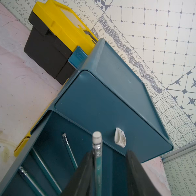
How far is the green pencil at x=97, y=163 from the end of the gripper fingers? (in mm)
My estimate: 17mm.
